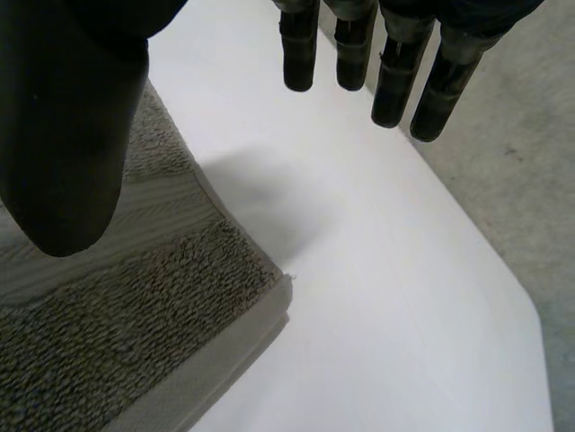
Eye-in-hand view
| far object the spot at (41, 263) vs the spot at (408, 276) | The spot at (408, 276). |
| depth order the spot at (514, 243) vs the spot at (222, 132) - farther | The spot at (514, 243). |
| sensor-to-spot at (476, 87) distance | 0.527 m. |
| the spot at (361, 384) or the spot at (403, 266) nearer camera | The spot at (361, 384). |
